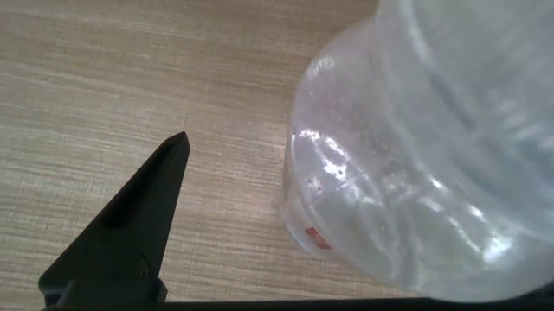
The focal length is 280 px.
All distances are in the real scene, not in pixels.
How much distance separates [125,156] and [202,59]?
3.96 inches

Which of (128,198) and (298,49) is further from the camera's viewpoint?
(298,49)

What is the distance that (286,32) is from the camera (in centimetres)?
25.2

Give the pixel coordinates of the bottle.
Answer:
(433, 147)

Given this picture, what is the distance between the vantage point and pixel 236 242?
0.651 ft

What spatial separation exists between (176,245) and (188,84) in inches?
4.96

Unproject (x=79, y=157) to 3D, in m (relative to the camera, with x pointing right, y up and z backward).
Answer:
(-0.145, -0.003, -0.205)

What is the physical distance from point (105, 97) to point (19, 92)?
0.064 m

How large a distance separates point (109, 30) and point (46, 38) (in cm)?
5.0

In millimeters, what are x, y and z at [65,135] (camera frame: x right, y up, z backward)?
(-158, 14, -209)

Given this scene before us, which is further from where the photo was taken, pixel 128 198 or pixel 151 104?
pixel 151 104

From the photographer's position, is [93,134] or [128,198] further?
[93,134]

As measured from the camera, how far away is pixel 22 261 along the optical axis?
183mm

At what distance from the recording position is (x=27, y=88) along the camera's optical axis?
21.7 centimetres

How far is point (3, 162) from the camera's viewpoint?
0.655 ft

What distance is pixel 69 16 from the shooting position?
239mm

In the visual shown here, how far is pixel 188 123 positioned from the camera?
22.0 cm

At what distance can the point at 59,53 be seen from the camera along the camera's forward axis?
0.228 meters
